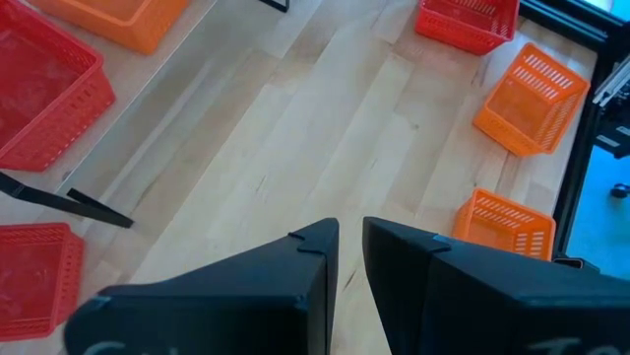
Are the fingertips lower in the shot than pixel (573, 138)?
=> yes
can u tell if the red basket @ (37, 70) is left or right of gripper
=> left
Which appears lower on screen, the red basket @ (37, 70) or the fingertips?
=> the fingertips
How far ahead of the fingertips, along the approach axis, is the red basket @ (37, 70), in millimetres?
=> 201 mm
